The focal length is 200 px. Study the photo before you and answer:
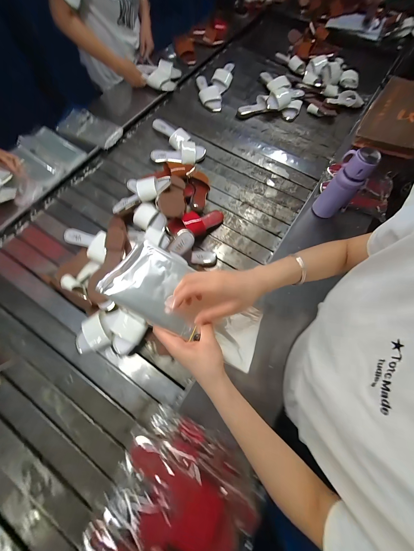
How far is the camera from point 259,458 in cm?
27.6

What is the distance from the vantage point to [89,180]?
2.745ft

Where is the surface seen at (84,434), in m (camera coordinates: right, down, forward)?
(-0.325, 0.424, 0.541)

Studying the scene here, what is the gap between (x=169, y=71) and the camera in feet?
3.289

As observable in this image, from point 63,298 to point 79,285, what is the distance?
5.16 inches

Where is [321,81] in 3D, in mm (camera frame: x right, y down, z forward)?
(537, -912, 950)

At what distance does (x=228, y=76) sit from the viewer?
0.985 m

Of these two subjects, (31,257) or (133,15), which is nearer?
(31,257)

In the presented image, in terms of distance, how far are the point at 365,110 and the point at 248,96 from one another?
54.8cm

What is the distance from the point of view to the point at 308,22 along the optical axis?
0.996 meters

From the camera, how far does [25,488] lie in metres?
0.500

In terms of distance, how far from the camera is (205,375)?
273mm

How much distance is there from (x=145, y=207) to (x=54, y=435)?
0.702 metres

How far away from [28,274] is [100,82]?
1.054m

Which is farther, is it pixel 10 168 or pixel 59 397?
pixel 10 168

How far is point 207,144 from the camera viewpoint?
36.02 inches

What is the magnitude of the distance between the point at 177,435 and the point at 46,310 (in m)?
0.560

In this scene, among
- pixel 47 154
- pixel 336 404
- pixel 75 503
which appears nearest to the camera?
pixel 336 404

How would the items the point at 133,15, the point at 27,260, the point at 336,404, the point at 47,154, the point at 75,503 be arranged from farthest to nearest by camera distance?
1. the point at 133,15
2. the point at 47,154
3. the point at 27,260
4. the point at 75,503
5. the point at 336,404

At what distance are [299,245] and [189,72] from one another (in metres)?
1.060

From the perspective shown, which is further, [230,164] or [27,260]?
[230,164]

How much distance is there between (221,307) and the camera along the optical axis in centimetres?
29.9

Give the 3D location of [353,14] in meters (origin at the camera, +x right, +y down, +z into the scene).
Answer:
(0.760, -1.356, 1.053)
